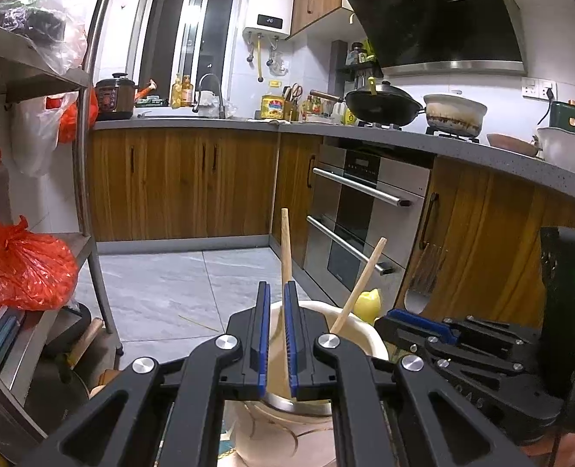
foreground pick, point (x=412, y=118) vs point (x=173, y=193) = point (x=412, y=118)
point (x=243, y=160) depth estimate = 1.46 meters
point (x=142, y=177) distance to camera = 1.26 meters
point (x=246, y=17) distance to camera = 1.43 meters
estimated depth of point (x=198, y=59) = 1.68 meters
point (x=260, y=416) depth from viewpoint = 0.10 meters
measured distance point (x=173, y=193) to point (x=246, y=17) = 1.38 meters
